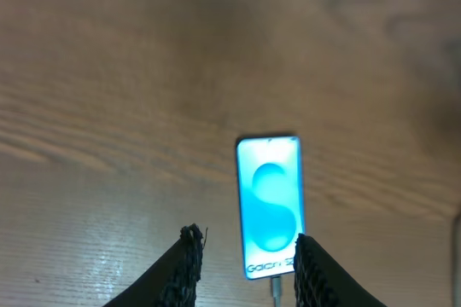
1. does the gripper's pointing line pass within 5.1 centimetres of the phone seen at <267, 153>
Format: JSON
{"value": false}
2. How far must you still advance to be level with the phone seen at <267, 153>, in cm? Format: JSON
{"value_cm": 21.2}
